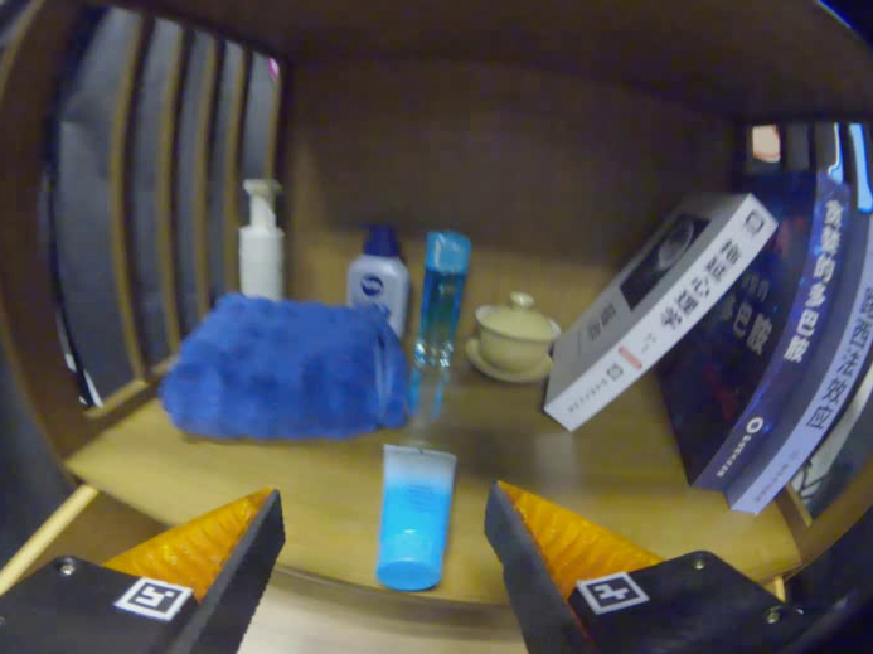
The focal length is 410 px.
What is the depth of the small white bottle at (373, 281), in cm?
41.0
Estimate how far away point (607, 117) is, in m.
0.322
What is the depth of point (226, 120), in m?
0.314
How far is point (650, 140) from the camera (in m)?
0.319
